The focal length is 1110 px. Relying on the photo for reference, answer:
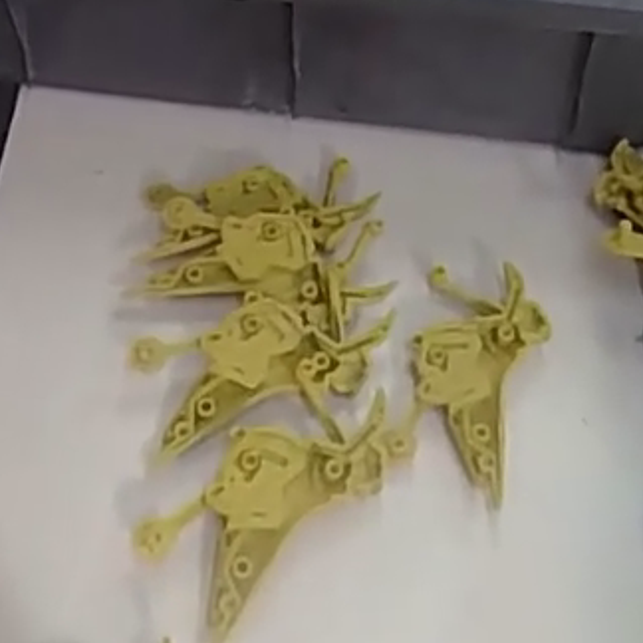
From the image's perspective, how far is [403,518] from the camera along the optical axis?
1.322ft

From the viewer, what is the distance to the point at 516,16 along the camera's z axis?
0.440m

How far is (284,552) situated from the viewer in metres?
0.388

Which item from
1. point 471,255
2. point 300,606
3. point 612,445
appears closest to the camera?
point 300,606

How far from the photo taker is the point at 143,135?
50.9cm

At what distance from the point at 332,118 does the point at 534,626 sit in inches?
9.61

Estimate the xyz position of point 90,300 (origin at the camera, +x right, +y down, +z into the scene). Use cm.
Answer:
(-9.4, -0.9, 45.6)

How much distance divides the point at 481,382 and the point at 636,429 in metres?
0.061

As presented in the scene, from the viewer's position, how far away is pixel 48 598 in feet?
1.266

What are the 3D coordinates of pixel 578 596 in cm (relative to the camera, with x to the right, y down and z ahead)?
(8.6, 9.0, 39.5)

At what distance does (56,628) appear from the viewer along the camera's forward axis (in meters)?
0.378

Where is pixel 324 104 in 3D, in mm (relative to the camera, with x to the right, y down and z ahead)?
(1, -101, 512)

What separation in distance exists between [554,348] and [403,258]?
7.4cm

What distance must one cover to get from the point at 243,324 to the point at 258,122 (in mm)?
130

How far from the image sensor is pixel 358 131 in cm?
52.5

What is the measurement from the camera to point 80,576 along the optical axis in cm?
39.1

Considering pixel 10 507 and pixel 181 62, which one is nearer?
pixel 10 507

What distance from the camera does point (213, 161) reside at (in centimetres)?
50.2

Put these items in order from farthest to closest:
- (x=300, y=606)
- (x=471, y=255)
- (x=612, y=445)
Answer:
(x=471, y=255) → (x=612, y=445) → (x=300, y=606)

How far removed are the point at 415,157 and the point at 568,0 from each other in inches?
4.45

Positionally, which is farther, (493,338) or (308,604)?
(493,338)

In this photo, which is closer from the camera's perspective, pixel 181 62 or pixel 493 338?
pixel 493 338

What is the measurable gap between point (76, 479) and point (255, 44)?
197 millimetres
